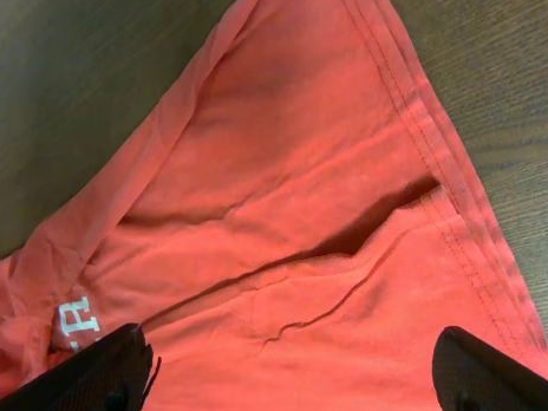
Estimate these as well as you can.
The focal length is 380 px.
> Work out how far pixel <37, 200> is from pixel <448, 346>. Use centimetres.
40.4 centimetres
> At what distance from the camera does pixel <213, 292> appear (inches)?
12.0 inches
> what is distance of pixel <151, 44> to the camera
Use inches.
11.5 inches
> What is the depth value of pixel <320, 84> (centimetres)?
24.0 centimetres
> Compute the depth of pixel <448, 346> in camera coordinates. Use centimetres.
8.7 centimetres
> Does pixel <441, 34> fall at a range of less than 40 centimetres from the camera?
Yes
